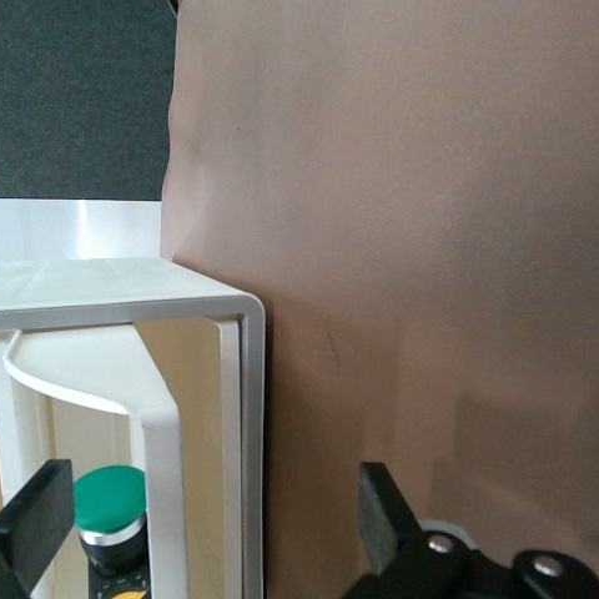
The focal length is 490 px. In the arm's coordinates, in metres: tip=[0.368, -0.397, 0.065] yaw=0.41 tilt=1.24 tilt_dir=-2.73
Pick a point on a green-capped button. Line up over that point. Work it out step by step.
Green-capped button: pixel (110, 493)
Spot straight below the gripper: (394, 457)
Error right in the picture ≈ -0.067 m
Error up in the picture ≈ -0.028 m
Picture right, in the arm's axes = (cos(yaw), sin(yaw)) = (cos(0.41), sin(0.41)) = (0.917, 0.399)
Picture up, in the arm's axes = (-sin(yaw), cos(yaw)) = (-0.399, 0.917)
Move = error right × picture right + error up × picture up = -0.067 × (0.917, 0.399) + (-0.028) × (-0.399, 0.917) = (-0.050, -0.052) m
New position = tip + move = (0.368, -0.397) + (-0.050, -0.052) = (0.318, -0.449) m
Distance to move = √((-0.050)² + (-0.052)²) = 0.072 m
Lined up before moving (within 0.02 m)? 0.072 ≥ 0.02, so no
